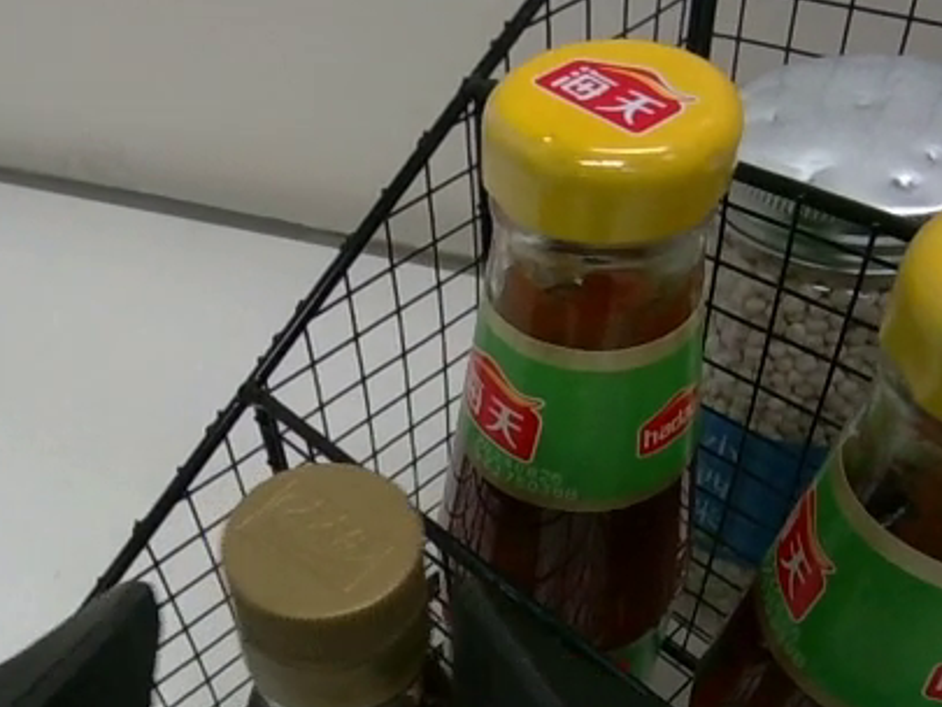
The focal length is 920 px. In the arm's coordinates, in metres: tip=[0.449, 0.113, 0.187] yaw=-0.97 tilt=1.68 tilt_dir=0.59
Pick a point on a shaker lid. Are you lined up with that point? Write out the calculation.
Shaker lid: at (319, 552)
Where the gripper would land if it went straight down: (305, 597)
Error right in the image: about 0.006 m
Error up in the image: about -0.015 m (measured parallel to the ground, though from here the point appears above the landing spot)
Image right, in the arm's axes = (cos(yaw), sin(yaw)) = (cos(-0.97), sin(-0.97)) = (0.565, -0.825)
Image up, in the arm's axes = (-sin(yaw), cos(yaw)) = (0.825, 0.565)
Move = error right * image right + error up * image up = 0.006 * (0.565, -0.825) + (-0.015) * (0.825, 0.565) = (-0.009, -0.013) m
Goal = tip + move = (0.449, 0.113) + (-0.009, -0.013) = (0.440, 0.100) m
Length of the move = sqrt((-0.009)^2 + (-0.013)^2) = 0.016 m
Lined up (within 0.02 m)? 0.016 < 0.02, so yes
